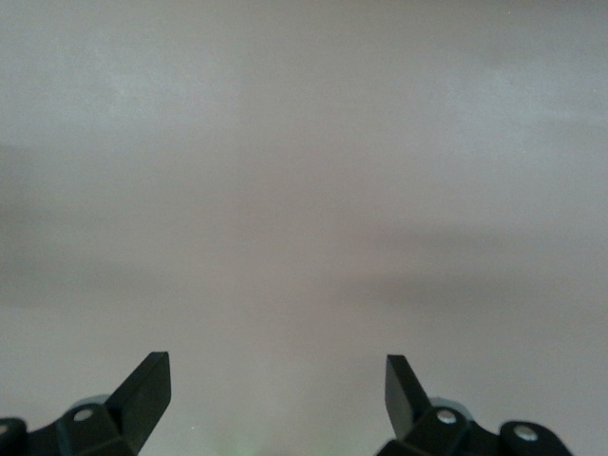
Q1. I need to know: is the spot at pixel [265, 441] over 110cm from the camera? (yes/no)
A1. no

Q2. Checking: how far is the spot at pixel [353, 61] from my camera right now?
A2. roughly 50.9cm

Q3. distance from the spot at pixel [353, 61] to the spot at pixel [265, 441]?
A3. roughly 64.2cm

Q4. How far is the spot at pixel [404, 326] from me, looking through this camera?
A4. roughly 60.5cm

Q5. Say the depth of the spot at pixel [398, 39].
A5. roughly 50.5cm

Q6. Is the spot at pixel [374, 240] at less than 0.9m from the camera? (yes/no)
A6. yes

